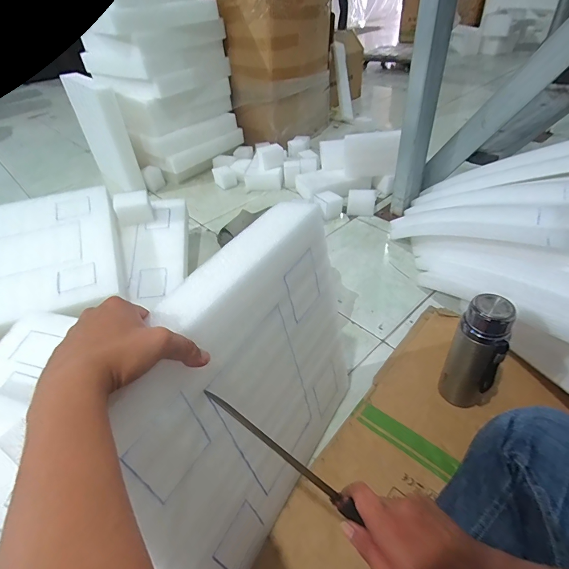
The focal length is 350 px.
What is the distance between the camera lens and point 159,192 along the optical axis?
61.27 inches

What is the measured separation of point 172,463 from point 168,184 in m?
1.468

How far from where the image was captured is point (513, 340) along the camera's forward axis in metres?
0.713

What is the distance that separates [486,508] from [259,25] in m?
1.674

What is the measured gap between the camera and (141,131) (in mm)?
1436

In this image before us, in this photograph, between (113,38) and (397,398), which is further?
(113,38)

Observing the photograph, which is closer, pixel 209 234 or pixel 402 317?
pixel 402 317

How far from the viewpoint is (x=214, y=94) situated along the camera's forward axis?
155.6 centimetres

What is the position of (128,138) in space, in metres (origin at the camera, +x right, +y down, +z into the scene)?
(-0.621, -0.580, 1.378)

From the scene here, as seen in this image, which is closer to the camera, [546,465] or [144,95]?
[546,465]

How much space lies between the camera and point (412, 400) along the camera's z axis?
0.714 m

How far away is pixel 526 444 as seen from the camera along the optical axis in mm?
453

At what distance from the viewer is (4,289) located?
81.6 centimetres

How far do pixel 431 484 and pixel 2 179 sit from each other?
228.8cm

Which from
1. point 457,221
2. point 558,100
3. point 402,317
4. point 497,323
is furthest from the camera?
point 558,100

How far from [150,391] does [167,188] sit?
1444 mm

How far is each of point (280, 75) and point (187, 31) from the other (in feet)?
1.319

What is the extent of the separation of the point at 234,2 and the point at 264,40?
0.172m

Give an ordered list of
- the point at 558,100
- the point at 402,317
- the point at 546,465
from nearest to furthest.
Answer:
the point at 546,465 → the point at 402,317 → the point at 558,100

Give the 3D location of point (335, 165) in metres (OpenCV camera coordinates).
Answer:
(0.201, -0.475, 1.381)

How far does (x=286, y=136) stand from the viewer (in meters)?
1.731

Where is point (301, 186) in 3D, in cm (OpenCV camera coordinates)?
(6.8, -38.8, 137.7)

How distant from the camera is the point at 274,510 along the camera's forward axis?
55.2 cm
